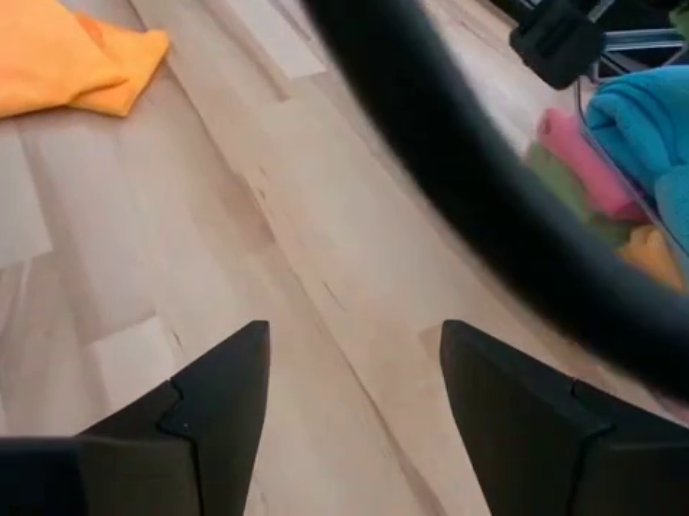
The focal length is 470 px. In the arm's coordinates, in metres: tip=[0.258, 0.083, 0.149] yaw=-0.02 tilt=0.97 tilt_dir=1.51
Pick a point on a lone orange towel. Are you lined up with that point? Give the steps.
Lone orange towel: at (41, 55)
Spot straight below the gripper: (321, 475)
Offset right in the picture: about -0.236 m
Offset up in the picture: about 0.313 m
Picture right, in the arm's axes = (cos(yaw), sin(yaw)) = (cos(-0.02), sin(-0.02)) = (1.000, -0.020)
Picture up, in the arm's axes = (-sin(yaw), cos(yaw)) = (0.020, 1.000)
Move = offset right * picture right + offset up * picture up = -0.236 * (1.000, -0.020) + 0.313 * (0.020, 1.000) = (-0.230, 0.318) m
Target = tip + move = (0.258, 0.083) + (-0.230, 0.318) = (0.028, 0.401) m
Distance to move = sqrt((-0.230)^2 + 0.318^2) = 0.392 m
Lined up (within 0.02 m)? 0.392 >= 0.02, so no
